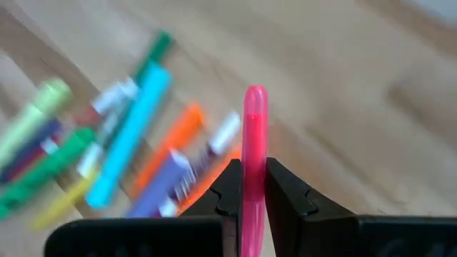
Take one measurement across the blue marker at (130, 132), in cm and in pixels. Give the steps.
Physical span ≈ 12.2 cm
Edges: (93, 208), (162, 67)
Span in pixels = √((162 - 93)² + (208 - 67)²) = 157 px
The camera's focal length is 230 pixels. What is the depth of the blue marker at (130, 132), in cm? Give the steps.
Depth = focal length × physical span / span in pixels = 230 × 12.2 / 157 = 17.9 cm
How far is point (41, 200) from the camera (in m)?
0.205
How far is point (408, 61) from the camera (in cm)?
14.4
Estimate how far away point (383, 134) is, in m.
0.145
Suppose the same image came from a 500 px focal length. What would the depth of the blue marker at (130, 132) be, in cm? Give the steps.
Depth = focal length × physical span / span in pixels = 500 × 12.2 / 157 = 38.9 cm
